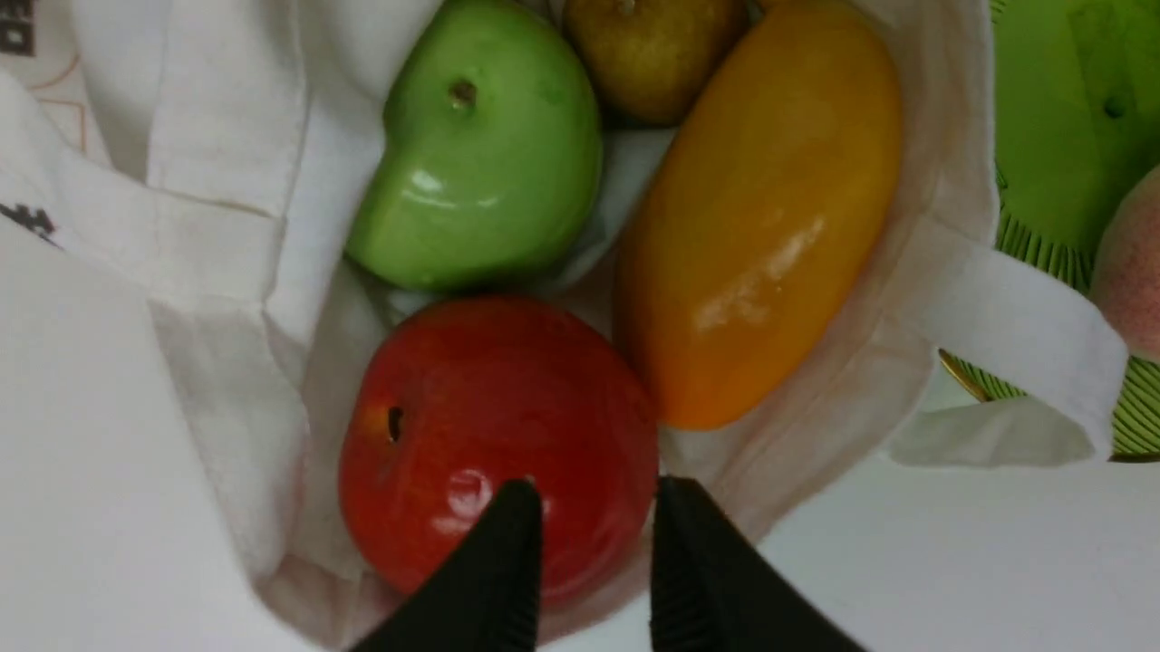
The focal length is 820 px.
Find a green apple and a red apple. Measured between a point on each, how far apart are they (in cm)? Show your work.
Green apple: at (481, 193), depth ≈ 19.3 cm
Red apple: at (501, 397), depth ≈ 17.3 cm
Gap in the image plane ≈ 4.7 cm
Depth gap = 19.3 - 17.3 = 2.0 cm
Distance = √(gap in the image plane² + depth gap²) = √(4.7² + 2.0²) = 5.1 cm
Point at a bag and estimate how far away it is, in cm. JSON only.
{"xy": [223, 89], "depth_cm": 15.2}
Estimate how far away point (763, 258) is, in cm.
19.7
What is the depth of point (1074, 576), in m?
0.31
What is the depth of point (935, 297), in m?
0.20
